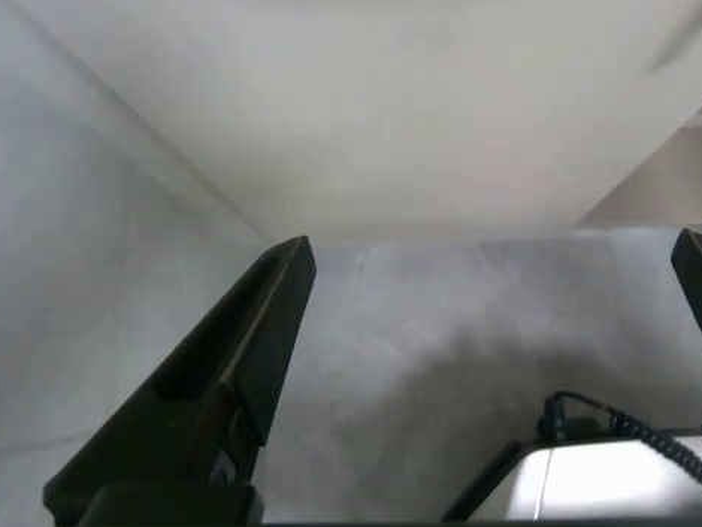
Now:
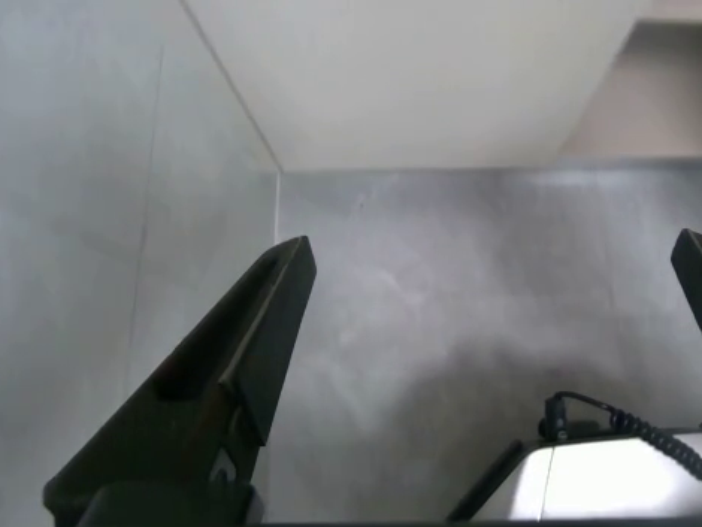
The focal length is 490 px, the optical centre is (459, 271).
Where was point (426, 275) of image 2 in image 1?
[427, 344]
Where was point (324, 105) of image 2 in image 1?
[315, 199]
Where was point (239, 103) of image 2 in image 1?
[220, 199]
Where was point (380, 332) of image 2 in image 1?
[377, 406]
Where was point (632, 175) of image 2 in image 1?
[648, 232]
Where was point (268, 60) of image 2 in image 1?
[249, 169]
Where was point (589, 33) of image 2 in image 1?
[615, 145]
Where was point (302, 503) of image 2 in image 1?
out of view
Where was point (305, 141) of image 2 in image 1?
[295, 222]
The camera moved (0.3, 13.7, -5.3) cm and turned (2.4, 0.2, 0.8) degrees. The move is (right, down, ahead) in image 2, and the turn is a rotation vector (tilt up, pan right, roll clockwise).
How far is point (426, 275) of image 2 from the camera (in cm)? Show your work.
Same point in image 1: (427, 344)
Lens distortion: small
Corrected for the turn = (427, 344) rotated by (-2.4, -0.2, -0.8) degrees = (426, 366)
Shift in y = 366 - 275 = 91 px
Pixels from centre = 366 - 271 = 95 px
Depth = (focal length * move down - pixels from centre * move ahead) / shift = (490 * 13.7 - 95 * (-5.3)) / 91 = (6713 - (-503.5)) / 91 = 7216.5 / 91 = 79.3 cm
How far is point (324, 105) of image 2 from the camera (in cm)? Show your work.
Same point in image 1: (315, 199)
Lens distortion: small
Corrected for the turn = (315, 199) rotated by (-2.4, -0.2, -0.8) degrees = (313, 222)
Shift in y = 222 - 105 = 117 px
Pixels from centre = 222 - 271 = -49 px
Depth = (focal length * move down - pixels from centre * move ahead) / shift = (490 * 13.7 - (-49) * (-5.3)) / 117 = (6713 - 259.7) / 117 = 6453.3 / 117 = 55.2 cm
